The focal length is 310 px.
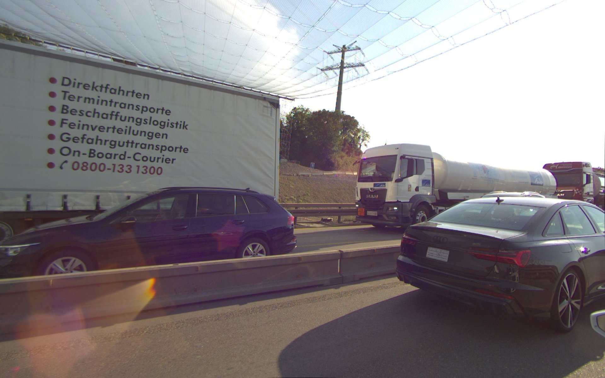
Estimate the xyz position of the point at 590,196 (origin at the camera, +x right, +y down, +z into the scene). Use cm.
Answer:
(2156, 35, 2340)

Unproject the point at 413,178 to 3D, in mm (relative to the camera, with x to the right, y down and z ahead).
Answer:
(4123, -478, 11740)

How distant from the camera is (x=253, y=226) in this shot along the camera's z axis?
5593 millimetres

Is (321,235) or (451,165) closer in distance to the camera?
(321,235)

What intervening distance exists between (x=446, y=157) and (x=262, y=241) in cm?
1059

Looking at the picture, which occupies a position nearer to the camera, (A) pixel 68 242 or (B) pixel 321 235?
(A) pixel 68 242

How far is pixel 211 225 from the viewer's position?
5.14m

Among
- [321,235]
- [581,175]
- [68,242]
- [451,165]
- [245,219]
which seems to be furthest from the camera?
[581,175]

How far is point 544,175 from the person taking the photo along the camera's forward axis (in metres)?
18.1

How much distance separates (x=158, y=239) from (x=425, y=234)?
3.77m

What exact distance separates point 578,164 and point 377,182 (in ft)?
58.1

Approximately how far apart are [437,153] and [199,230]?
11.2m

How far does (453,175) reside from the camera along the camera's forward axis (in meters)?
13.4

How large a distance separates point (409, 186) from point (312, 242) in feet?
16.3

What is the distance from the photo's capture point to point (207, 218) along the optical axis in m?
5.22

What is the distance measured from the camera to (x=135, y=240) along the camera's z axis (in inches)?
178

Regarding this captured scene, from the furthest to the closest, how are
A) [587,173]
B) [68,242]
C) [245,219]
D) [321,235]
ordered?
[587,173], [321,235], [245,219], [68,242]

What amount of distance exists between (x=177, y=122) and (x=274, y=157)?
2612 millimetres

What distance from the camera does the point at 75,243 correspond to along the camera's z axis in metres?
4.15

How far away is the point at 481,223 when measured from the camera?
378 cm

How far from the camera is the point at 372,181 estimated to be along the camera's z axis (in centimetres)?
1182

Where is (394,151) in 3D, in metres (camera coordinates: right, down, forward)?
(3.28, -1.41, 11.31)

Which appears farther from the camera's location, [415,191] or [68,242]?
[415,191]
